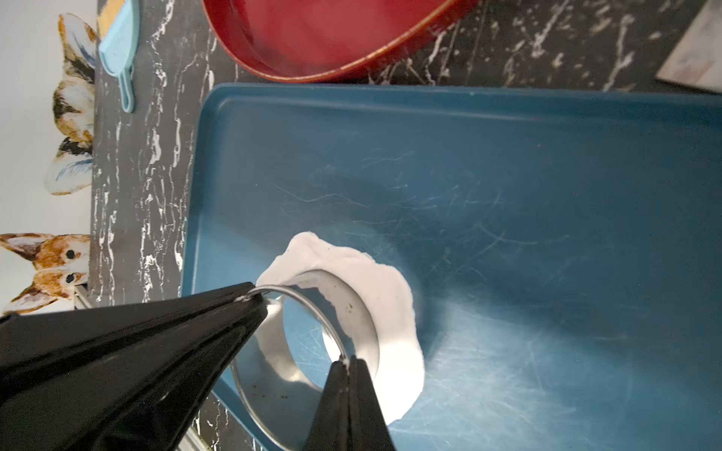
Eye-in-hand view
Q1. Depth comparison between pixel (367,416) and pixel (416,111): which is farther?
(A) pixel (416,111)
(B) pixel (367,416)
A1. A

Q2. Taking depth into account, what's the distance between pixel (367,416) and pixel (221,383)?
(A) 0.259 m
(B) 0.159 m
(C) 0.097 m
A2. A

Q3. What's the depth of pixel (364,414) in this frame?
(A) 0.298 m
(B) 0.067 m
(C) 0.141 m
(D) 0.032 m
A3. B

Q4. What is the distance between the camera and pixel (221,383)?
(A) 0.260 m
(B) 0.563 m
(C) 0.121 m
A4. A

Q5. What is the distance between the camera and pixel (438,301)?
(A) 0.078 m
(B) 0.273 m
(C) 0.042 m
(D) 0.146 m
A5. D

Q6. Would pixel (628,438) be more than 0.2 m from the camera in this shot?
(A) No
(B) Yes
A6. A

